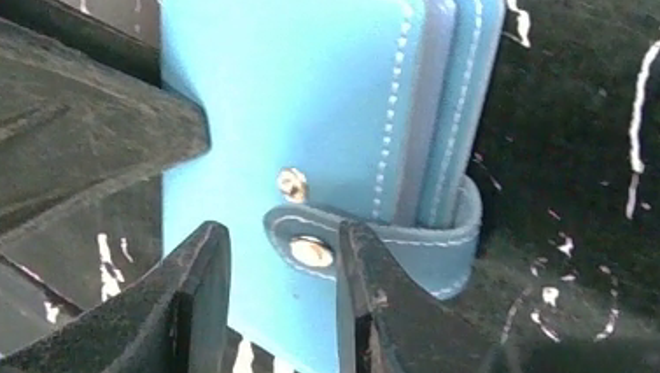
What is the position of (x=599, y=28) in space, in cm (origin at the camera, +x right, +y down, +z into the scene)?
(4.9, -2.9, 13.7)

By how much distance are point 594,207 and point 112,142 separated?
0.337ft

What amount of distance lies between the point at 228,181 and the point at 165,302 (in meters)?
0.08

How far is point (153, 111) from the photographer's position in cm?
16.7

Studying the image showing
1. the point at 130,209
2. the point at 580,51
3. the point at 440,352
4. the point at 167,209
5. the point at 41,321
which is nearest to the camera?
the point at 440,352

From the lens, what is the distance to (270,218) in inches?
6.59

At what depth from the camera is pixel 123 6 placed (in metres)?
0.21

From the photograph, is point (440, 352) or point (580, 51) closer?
point (440, 352)

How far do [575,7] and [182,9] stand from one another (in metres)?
0.08

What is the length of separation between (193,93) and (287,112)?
0.089 feet

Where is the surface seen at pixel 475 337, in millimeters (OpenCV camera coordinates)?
(17, 17, 89)

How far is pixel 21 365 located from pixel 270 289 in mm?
108

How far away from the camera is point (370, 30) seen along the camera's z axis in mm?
139

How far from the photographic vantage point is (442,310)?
9.7 cm

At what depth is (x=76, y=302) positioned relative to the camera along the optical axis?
0.30 meters

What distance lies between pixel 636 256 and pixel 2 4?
14.6cm

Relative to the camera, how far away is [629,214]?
5.86 inches

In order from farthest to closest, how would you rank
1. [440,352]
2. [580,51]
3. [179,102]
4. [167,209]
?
[167,209] > [179,102] > [580,51] > [440,352]

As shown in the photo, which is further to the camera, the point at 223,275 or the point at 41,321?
the point at 41,321

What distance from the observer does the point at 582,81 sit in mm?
143

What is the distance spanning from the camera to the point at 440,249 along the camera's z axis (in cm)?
15.3

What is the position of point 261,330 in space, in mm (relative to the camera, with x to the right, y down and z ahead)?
(-17, 36, 193)

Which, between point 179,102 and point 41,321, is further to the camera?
point 41,321
